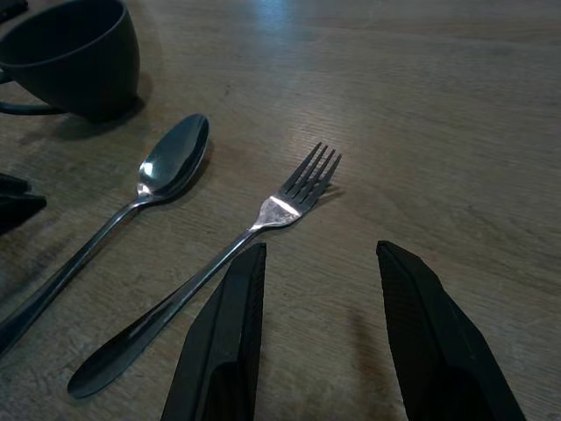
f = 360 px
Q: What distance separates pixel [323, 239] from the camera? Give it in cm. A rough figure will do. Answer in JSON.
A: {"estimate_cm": 18}
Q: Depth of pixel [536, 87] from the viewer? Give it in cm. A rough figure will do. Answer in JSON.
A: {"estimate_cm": 22}
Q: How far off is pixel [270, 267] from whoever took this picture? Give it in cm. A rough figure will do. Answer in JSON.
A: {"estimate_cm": 18}
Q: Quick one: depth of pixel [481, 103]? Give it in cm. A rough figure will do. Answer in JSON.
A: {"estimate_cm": 22}
